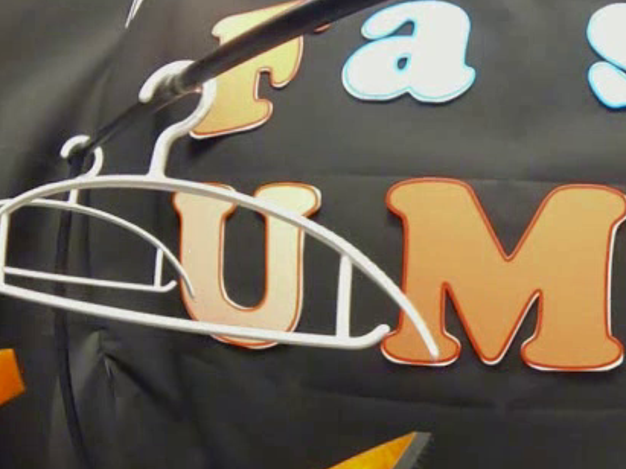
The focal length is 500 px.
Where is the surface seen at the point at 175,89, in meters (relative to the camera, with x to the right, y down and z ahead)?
(-0.113, -0.116, 0.348)

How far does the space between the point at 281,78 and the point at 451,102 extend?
1.142 ft

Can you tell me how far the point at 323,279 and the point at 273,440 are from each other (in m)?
0.354

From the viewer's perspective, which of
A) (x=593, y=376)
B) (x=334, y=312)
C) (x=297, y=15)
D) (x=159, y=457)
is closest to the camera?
(x=297, y=15)

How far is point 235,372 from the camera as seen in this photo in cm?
87.3

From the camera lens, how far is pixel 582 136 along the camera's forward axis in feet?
2.152

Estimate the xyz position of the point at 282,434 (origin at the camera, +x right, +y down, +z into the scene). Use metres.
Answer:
(-0.087, 0.393, 0.819)

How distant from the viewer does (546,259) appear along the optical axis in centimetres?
64.6

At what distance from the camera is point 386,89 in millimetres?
812

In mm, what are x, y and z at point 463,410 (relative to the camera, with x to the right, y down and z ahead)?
(206, 303, 670)

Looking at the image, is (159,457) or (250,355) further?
(159,457)

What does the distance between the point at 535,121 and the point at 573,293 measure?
31.7 centimetres

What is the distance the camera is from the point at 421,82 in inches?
31.00

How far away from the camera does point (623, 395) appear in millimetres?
570

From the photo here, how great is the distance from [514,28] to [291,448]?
931 millimetres

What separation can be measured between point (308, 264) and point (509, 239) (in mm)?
327

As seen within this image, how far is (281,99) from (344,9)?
0.705 metres

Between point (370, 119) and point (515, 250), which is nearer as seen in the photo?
point (515, 250)

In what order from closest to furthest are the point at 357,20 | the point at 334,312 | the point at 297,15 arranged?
the point at 297,15, the point at 334,312, the point at 357,20

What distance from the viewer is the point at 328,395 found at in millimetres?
775

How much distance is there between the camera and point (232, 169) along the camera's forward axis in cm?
90.7

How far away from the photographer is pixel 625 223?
1.988 feet

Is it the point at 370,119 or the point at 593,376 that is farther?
the point at 370,119
